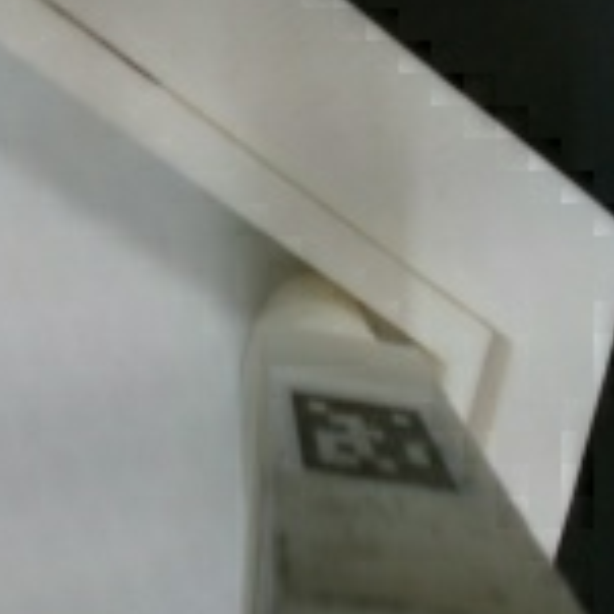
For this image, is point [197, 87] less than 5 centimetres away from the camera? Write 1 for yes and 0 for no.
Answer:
0
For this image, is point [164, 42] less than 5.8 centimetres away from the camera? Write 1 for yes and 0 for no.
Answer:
0
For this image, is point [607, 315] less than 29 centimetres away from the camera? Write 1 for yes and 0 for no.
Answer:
1
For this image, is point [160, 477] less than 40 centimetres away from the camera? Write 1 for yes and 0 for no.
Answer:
1
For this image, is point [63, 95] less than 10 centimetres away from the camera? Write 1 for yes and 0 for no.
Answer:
0
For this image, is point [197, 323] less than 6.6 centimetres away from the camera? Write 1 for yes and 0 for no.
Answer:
0
